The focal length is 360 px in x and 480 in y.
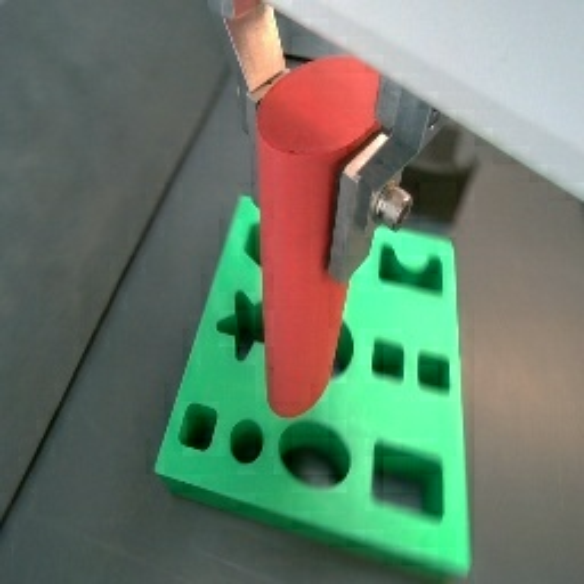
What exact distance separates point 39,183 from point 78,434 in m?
0.19

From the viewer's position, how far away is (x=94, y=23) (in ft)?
1.36

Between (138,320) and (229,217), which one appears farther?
(229,217)

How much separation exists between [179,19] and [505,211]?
49.9cm

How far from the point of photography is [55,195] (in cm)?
35.6

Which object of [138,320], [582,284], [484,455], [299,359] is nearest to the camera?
[299,359]

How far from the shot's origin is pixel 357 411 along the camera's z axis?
0.29 metres

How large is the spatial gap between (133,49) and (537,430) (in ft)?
1.83

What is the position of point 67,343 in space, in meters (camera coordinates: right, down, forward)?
(-0.212, 0.036, 0.346)

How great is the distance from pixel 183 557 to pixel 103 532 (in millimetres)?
69

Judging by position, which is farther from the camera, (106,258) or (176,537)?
(106,258)

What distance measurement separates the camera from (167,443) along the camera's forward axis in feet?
0.90

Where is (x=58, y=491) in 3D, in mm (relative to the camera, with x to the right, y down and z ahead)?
(-195, 127, 304)

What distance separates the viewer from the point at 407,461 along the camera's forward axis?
28.6 centimetres

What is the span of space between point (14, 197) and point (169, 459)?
235 millimetres

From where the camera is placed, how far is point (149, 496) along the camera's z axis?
30.3 cm

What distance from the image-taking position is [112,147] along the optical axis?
1.358ft

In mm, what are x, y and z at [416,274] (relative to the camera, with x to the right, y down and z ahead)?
(132, -15, 358)

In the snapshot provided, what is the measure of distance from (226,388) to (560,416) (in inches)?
12.37

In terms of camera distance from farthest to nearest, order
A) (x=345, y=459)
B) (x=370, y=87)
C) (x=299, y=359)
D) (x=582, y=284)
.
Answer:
(x=582, y=284) → (x=345, y=459) → (x=299, y=359) → (x=370, y=87)

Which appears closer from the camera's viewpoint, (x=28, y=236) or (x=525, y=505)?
(x=525, y=505)

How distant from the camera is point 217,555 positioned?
0.28 metres

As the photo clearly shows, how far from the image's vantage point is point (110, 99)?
420 mm
